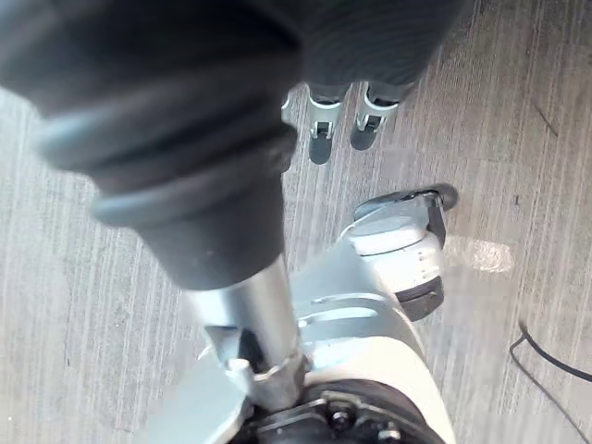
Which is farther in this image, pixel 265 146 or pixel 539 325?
pixel 539 325

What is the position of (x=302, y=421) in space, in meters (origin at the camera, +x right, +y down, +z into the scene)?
(0.004, 0.056, 0.084)

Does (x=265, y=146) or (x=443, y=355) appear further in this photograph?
(x=443, y=355)

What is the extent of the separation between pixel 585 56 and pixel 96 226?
102.1 centimetres

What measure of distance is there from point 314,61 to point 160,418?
0.132 m

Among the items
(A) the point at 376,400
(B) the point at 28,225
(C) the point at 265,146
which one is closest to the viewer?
(C) the point at 265,146

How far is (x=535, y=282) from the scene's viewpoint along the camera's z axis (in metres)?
0.498

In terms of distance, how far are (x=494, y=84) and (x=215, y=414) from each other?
0.654 metres

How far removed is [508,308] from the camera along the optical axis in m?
0.506

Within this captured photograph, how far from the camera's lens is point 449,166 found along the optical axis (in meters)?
0.515

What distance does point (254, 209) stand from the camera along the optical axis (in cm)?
6.3

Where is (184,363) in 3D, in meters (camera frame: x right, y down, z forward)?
(-0.228, 0.288, 0.620)

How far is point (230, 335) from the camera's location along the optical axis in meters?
0.072

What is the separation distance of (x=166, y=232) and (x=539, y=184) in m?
0.646

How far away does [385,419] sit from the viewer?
83 mm

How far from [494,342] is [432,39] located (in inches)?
23.80

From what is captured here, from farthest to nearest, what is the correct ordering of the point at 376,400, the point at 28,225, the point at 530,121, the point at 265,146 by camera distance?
the point at 28,225, the point at 530,121, the point at 376,400, the point at 265,146

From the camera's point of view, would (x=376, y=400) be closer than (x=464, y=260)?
Yes

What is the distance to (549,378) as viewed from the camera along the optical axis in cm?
49.7

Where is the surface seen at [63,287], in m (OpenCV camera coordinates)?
(-0.533, 0.128, 0.666)

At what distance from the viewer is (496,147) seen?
502 millimetres

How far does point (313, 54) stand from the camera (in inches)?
2.87

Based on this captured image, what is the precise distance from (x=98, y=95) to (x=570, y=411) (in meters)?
0.781
